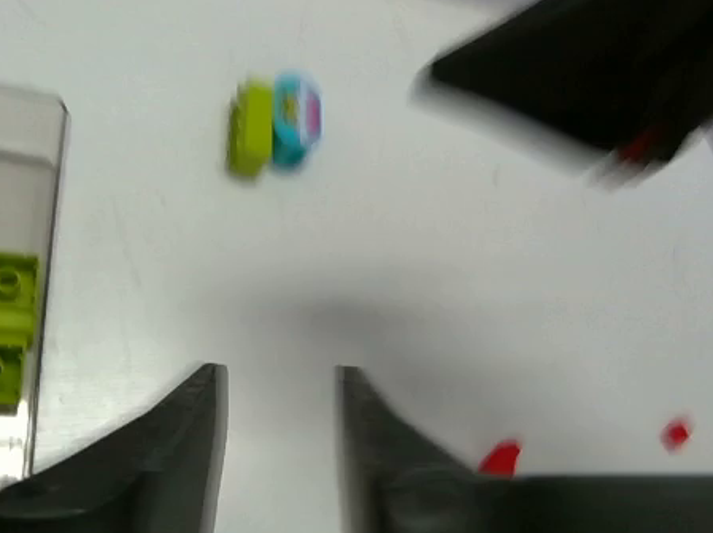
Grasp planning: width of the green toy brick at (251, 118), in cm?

3.1 cm

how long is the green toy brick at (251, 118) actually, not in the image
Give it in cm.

6.8 cm

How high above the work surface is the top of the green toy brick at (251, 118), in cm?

3.2 cm

